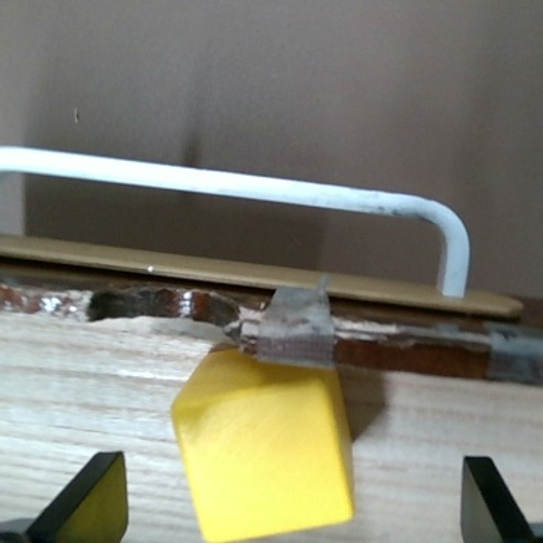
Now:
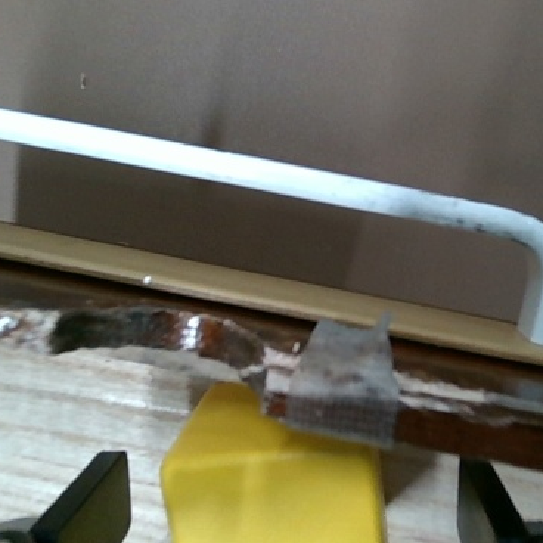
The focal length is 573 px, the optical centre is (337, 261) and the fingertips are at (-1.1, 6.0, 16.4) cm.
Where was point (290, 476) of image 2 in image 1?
[268, 404]
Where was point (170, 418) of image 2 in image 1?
[174, 384]
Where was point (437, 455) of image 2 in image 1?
[385, 394]
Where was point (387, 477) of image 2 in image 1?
[351, 416]
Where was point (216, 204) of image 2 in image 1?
[200, 212]
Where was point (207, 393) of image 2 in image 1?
[202, 359]
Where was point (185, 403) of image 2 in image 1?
[185, 371]
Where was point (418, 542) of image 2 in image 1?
[381, 470]
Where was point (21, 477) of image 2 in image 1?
[56, 443]
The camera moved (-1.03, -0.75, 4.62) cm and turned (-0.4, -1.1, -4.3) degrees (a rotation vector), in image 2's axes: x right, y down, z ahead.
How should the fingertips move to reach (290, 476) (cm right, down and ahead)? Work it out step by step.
Match in image 1: (268, 404)
Lens distortion: small
Corrected for the turn = (268, 404) rotated by (0.4, 1.1, 4.3) degrees = (269, 394)
Parallax in y = 394 − 476 = -82 px
Pixels from centre = 394 − 261 = 133 px
Depth = (focal length × move down − pixels from centre × move ahead) / parallax = (573 × (-0.75) − 133 × 4.62) / (-82) = (-429.75 − 614.46) / (-82) = -1044.21 / (-82) = 12.7 cm
Right of the camera = (x − centre x) × depth / focal length = (290 − 337) × 12.7 / 573 = -1.0 cm
Down from the camera = (y − centre y) × depth / focal length = (476 − 261) × 12.7 / 573 = 4.8 cm
From the fingertips = (right, down, depth) − fingertips = (-1.0, 4.8, 12.7) − (-1.1, 6.0, 16.4) = (0.1, -1.2, -3.7) cm
Between the fingers? maybe
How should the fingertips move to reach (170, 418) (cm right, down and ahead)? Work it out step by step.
Match in image 1: (174, 384)
Lens distortion: small
Corrected for the turn = (174, 384) rotated by (0.4, 1.1, 4.3) degrees = (178, 367)
Parallax in y = 367 − 418 = -51 px
Pixels from centre = 367 − 261 = 106 px
Depth = (focal length × move down − pixels from centre × move ahead) / parallax = (573 × (-0.75) − 106 × 4.62) / (-51) = (-429.75 − 489.72) / (-51) = -919.47 / (-51) = 18.0 cm
Right of the camera = (x − centre x) × depth / focal length = (170 − 337) × 18.0 / 573 = -5.2 cm
Down from the camera = (y − centre y) × depth / focal length = (418 − 261) × 18.0 / 573 = 4.9 cm
From the fingertips = (right, down, depth) − fingertips = (-5.2, 4.9, 18.0) − (-1.1, 6.0, 16.4) = (-4.1, -1.1, 1.6) cm
Between the fingers? no
